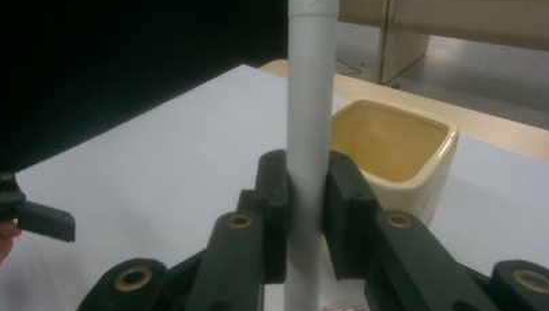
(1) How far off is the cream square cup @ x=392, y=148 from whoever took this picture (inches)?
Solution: 9.2
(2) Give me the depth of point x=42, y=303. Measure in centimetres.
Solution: 25.0
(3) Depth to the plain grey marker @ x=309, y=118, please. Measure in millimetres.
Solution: 85
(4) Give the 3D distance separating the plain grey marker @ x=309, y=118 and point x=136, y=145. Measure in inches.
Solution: 15.3
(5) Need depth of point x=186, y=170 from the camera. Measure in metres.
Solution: 0.361
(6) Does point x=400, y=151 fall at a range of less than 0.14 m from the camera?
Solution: No
